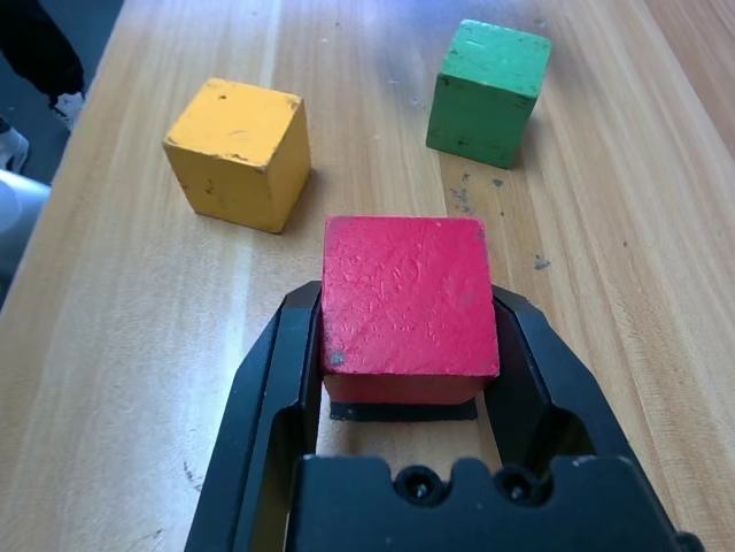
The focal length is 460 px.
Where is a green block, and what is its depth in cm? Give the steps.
Location: (488, 81)
Opposite edges: (468, 157), (504, 28)
Size in the image = sqrt((504 - 468)**2 + (157 - 28)**2) = 134 px
Physical size ~ 5.7 cm
Depth = focal length * physical size / size in the image = 460 * 5.7 / 134 = 19.6 cm
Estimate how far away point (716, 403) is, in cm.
15.5
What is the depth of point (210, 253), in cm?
18.6
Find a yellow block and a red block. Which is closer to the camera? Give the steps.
Yellow block: pixel (236, 146), depth ~ 16.4 cm
Red block: pixel (407, 292), depth ~ 11.5 cm
Depths: 11.5 < 16.4
Closer: red block
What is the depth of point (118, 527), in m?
0.13
